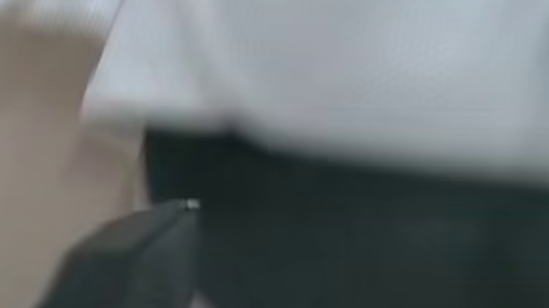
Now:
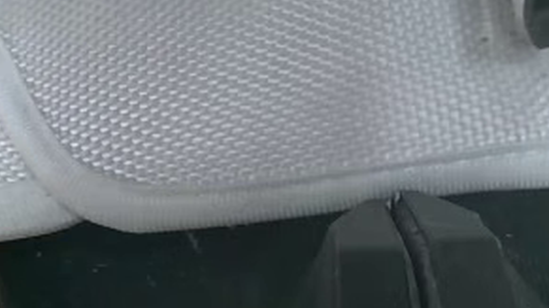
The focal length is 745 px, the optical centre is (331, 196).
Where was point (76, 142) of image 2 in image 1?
[244, 62]
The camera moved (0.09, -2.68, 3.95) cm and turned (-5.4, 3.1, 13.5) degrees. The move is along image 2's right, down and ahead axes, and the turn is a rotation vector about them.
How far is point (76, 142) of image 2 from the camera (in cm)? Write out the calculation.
In image 1: (244, 62)
Lens distortion: small
With the camera's turn undone = (244, 62) rotated by (5.4, -3.1, -13.5) degrees = (163, 17)
Disparity in y = 17 − 142 = -125 px
Pixels from centre = 17 − 196 = -179 px
Depth = (focal length × move down − pixels from centre × move ahead) ÷ disparity = (745 × (-2.68) − (-179) × 3.95) ÷ (-125) = (-1996.6 − (-707.05)) ÷ (-125) = -1289.55 ÷ (-125) = 10.3 cm
